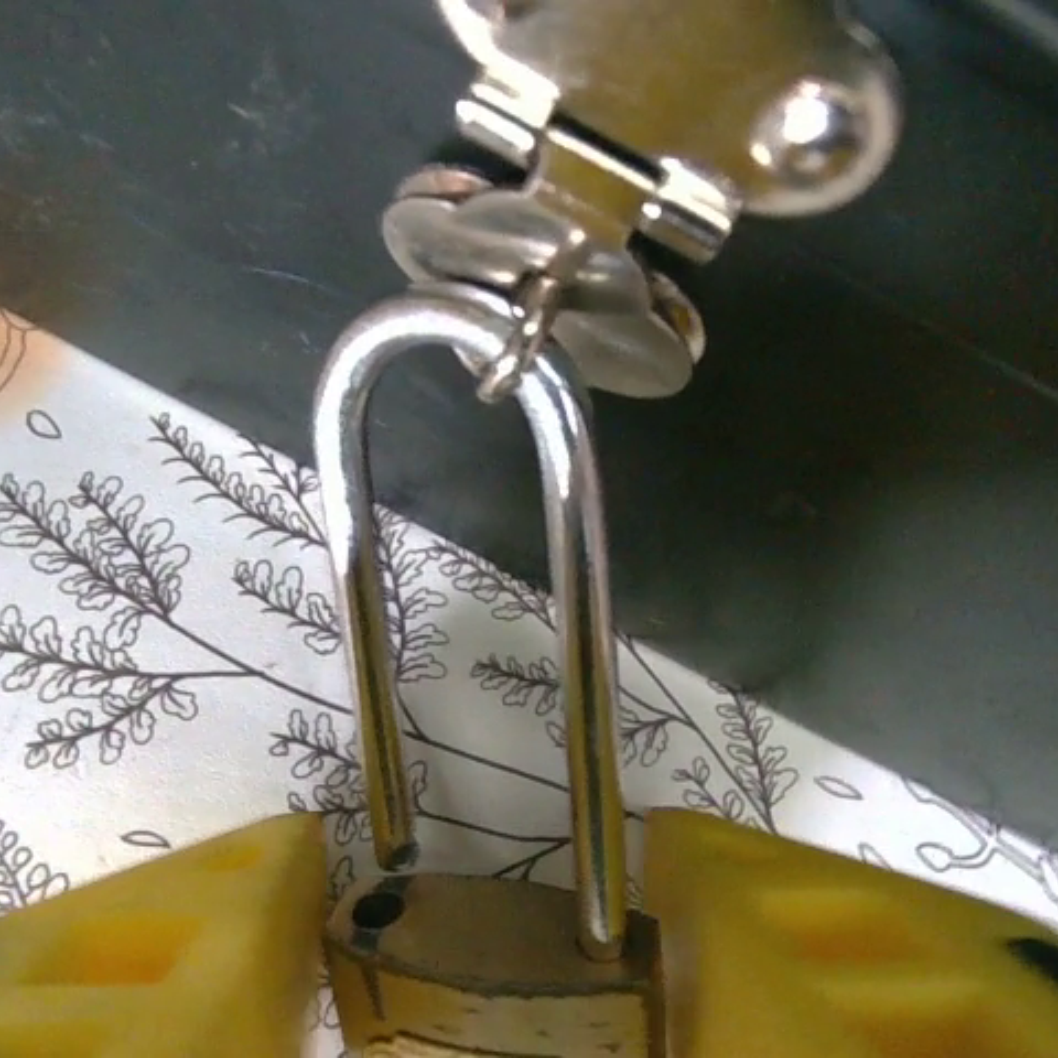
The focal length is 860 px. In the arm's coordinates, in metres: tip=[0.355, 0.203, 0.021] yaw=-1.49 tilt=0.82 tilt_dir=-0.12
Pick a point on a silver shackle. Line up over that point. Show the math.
Silver shackle: pixel (463, 331)
Where the gripper would land: (484, 856)
Offset right in the image ≈ -0.010 m
Offset up in the image ≈ 0.037 m
Image right, in the arm's axes = (cos(yaw), sin(yaw)) = (cos(-1.49), sin(-1.49)) = (0.081, -0.997)
Image up, in the arm's axes = (-sin(yaw), cos(yaw)) = (0.997, 0.081)
Move = offset right * image right + offset up * image up = -0.010 * (0.081, -0.997) + 0.037 * (0.997, 0.081) = (0.036, 0.013) m
Goal = tip + move = (0.355, 0.203) + (0.036, 0.013) = (0.391, 0.216) m
Distance to move = sqrt(0.036^2 + 0.013^2) = 0.038 m
Already lined up (within 0.02 m)? 0.038 >= 0.02, so no
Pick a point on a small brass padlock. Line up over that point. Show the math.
Small brass padlock: pixel (488, 970)
Where the gripper would land: (484, 856)
Offset right in the image ≈ -0.003 m
Offset up in the image ≈ -0.010 m
Image right, in the arm's axes = (cos(yaw), sin(yaw)) = (cos(-1.49), sin(-1.49)) = (0.081, -0.997)
Image up, in the arm's axes = (-sin(yaw), cos(yaw)) = (0.997, 0.081)
Move = offset right * image right + offset up * image up = -0.003 * (0.081, -0.997) + (-0.010) * (0.997, 0.081) = (-0.010, 0.002) m
Goal = tip + move = (0.355, 0.203) + (-0.010, 0.002) = (0.345, 0.205) m
Distance to move = sqrt((-0.010)^2 + 0.002^2) = 0.010 m
Already lined up (within 0.02 m)? 0.010 < 0.02, so yes
